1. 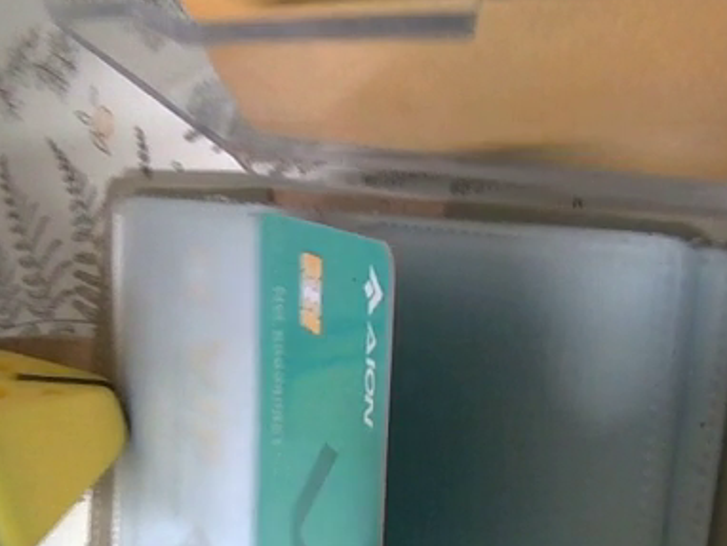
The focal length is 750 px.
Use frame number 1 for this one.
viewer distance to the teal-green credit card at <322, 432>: 100 millimetres
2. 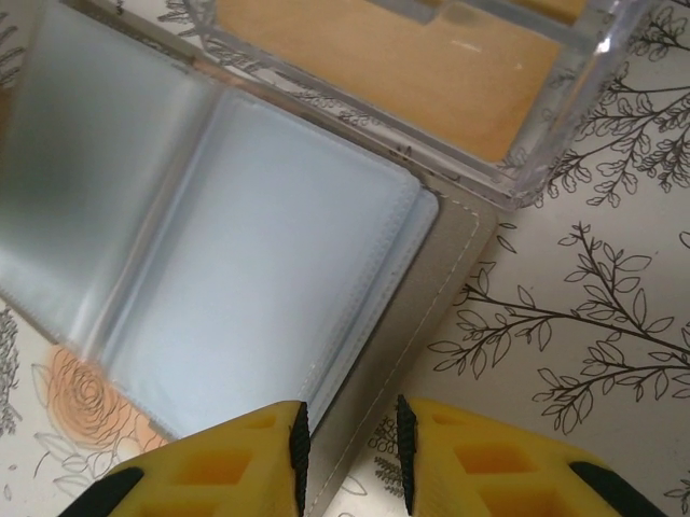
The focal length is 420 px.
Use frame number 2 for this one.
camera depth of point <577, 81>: 91 millimetres
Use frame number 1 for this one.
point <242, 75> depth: 126 millimetres
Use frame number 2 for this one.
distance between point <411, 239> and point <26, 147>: 130 millimetres
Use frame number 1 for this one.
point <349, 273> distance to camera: 96 millimetres
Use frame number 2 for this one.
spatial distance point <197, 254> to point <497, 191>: 81 millimetres
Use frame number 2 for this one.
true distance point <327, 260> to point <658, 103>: 83 millimetres
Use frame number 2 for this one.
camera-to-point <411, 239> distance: 106 millimetres
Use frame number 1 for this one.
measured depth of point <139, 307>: 162 millimetres
